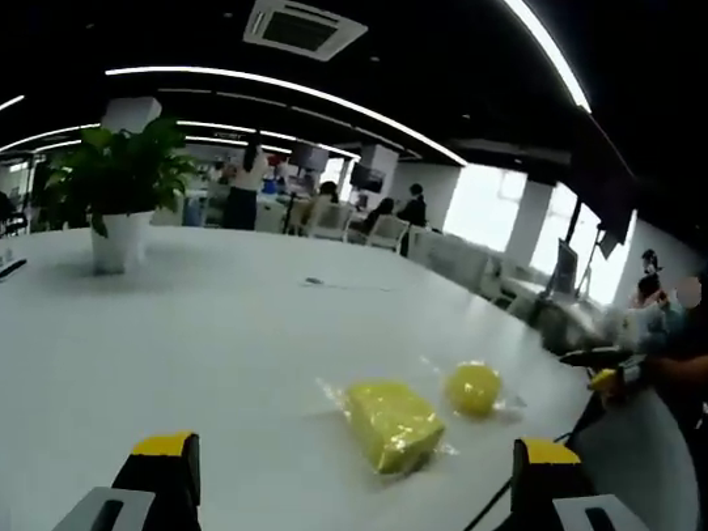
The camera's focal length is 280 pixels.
**Question:** Check if the surface at (237, 202) is closer to camera than the surface at (169, 173). Write 1 for yes and 0 for no.
**Answer:** 0

**Question:** So how far is the surface at (237, 202) from the surface at (585, 225)? Roughly is fine.
**Answer:** About 5006 millimetres apart.

**Question:** What depth would a depth sensor at the camera report for the surface at (384, 319)? Roughly is fine.
**Answer:** Its depth is about 543 millimetres.

**Question:** How far does the surface at (585, 225) lie from the point of view of this shot? Roughly is fine.
**Answer:** It's 3366 millimetres away.

**Question:** Let me know how far beyond the surface at (238, 495) the surface at (385, 280) sits along the viewing direction. Roughly is fine.
**Answer:** 716 millimetres more distance.

**Question:** Say the depth of the surface at (583, 410). Roughly is fine.
**Answer:** Approximately 349 millimetres.

**Question:** How far off is the surface at (385, 280) from the surface at (384, 319)? Roughly is fine.
**Answer:** 319 millimetres

